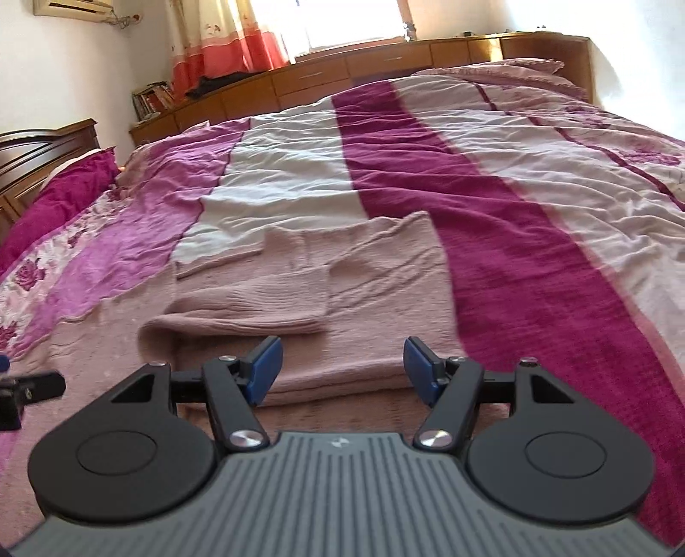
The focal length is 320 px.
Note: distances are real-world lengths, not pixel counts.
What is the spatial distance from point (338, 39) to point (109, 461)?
298.2cm

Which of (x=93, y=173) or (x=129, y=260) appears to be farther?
(x=93, y=173)

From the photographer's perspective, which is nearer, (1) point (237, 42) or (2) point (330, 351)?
(2) point (330, 351)

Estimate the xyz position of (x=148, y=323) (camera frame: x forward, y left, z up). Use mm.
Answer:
(214, 150, -43)

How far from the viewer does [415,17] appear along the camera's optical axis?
2.08 m

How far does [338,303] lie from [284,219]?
0.21 meters

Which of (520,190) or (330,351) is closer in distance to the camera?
(330,351)

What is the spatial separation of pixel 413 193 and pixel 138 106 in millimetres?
2774

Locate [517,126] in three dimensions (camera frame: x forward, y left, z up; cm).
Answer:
(49.7, -33.3, 26.9)

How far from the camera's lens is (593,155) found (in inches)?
13.73

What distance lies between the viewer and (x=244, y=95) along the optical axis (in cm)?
198.1

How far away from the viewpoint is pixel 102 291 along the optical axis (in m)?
0.41

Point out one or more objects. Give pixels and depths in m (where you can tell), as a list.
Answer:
- striped bedspread (492, 223): 0.282 m
- air conditioner (72, 6)
- dark wooden headboard (46, 145)
- long wooden cabinet (364, 72): 1.979 m
- orange-banded curtain (213, 46): 1.872 m

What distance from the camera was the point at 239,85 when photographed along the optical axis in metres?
1.95

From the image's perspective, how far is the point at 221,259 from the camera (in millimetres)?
365

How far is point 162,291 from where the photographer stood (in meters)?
0.35

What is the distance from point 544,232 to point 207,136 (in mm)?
1081

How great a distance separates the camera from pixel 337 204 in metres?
0.41
